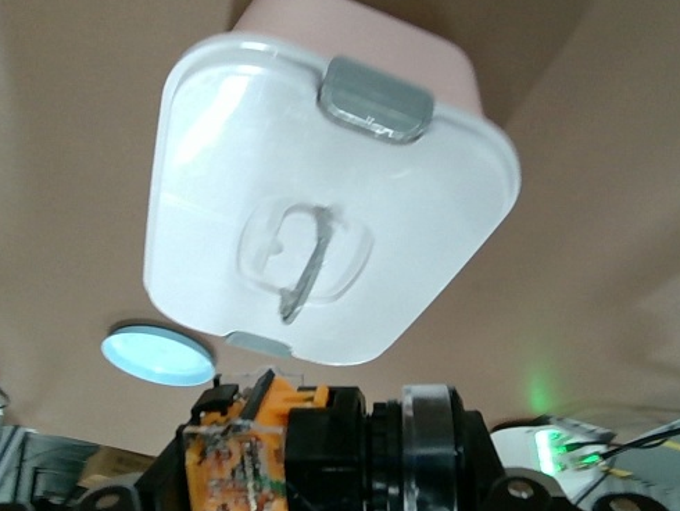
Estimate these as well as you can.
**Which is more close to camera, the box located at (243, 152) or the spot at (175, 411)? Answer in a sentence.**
Weighing the box located at (243, 152) against the spot at (175, 411) for camera distance, the nearer is the box located at (243, 152).

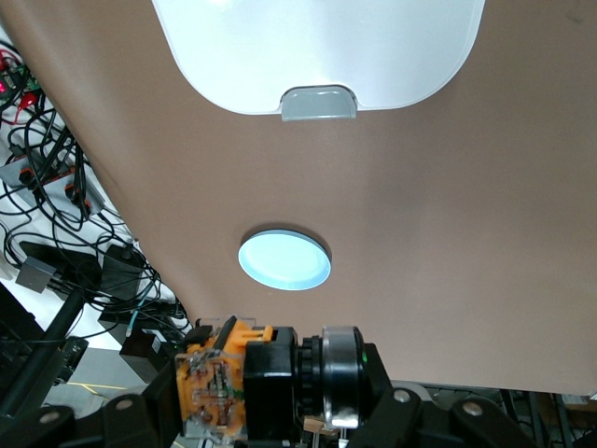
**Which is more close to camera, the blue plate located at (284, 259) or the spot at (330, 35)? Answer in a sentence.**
Weighing the blue plate located at (284, 259) against the spot at (330, 35) for camera distance, the nearer is the spot at (330, 35).

